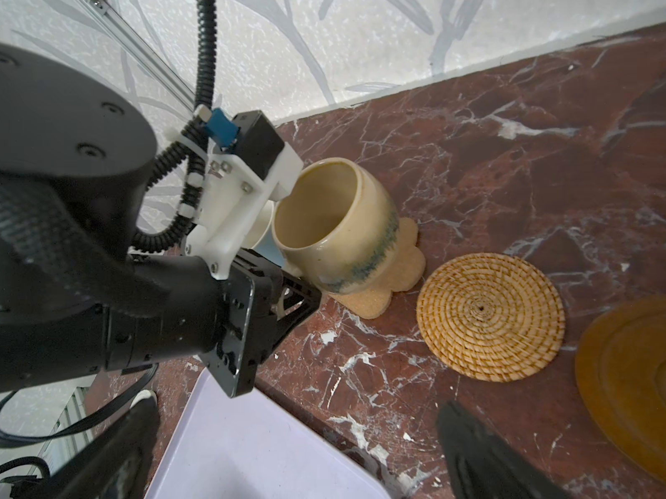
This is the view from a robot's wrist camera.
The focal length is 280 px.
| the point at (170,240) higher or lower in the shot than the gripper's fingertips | higher |
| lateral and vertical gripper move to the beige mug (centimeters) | right 3.2 / up 1.3 |
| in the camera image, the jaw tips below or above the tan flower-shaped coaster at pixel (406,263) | below |
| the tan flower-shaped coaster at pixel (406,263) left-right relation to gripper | right |
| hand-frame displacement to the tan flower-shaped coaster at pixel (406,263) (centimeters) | right 12.5 / down 6.0 / forward 20.2 |
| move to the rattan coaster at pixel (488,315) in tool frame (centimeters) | right 17.0 / down 6.7 / forward 12.9 |
